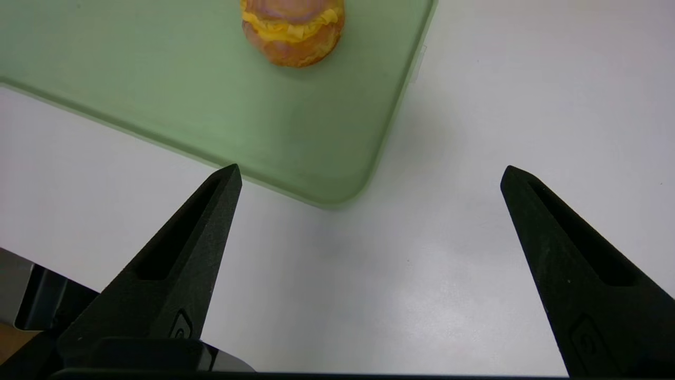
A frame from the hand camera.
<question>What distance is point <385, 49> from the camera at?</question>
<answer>About 25.9 cm from the camera.</answer>
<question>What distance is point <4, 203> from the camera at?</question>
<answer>About 31.0 cm from the camera.</answer>
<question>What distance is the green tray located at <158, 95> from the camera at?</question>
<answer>About 28.6 cm from the camera.</answer>
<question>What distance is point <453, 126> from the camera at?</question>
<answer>About 25.4 cm from the camera.</answer>
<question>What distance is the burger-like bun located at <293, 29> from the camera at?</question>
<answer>About 22.5 cm from the camera.</answer>
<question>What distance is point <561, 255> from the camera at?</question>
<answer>About 8.4 cm from the camera.</answer>
